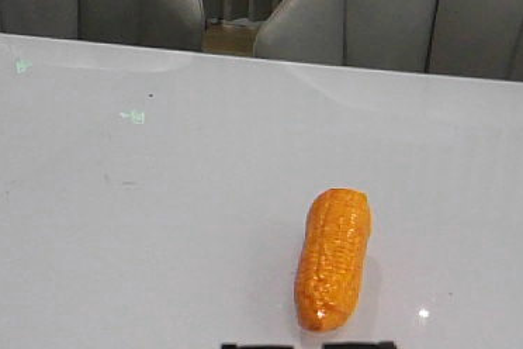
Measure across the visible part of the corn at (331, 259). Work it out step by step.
Actual size ≈ 3.8 cm
Edge pixels: (301, 254), (363, 265)
Size in the image = √((363 - 301)² + (265 - 254)²) = 63 px
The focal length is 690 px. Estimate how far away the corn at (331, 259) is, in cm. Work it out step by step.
Depth = focal length × actual size / size in the image = 690 × 3.8 / 63 = 41.6 cm
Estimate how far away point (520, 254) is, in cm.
50.0
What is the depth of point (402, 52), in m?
1.045
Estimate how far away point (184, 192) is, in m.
0.560
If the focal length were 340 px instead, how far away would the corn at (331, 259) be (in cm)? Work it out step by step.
Depth = focal length × actual size / size in the image = 340 × 3.8 / 63 = 20.5 cm
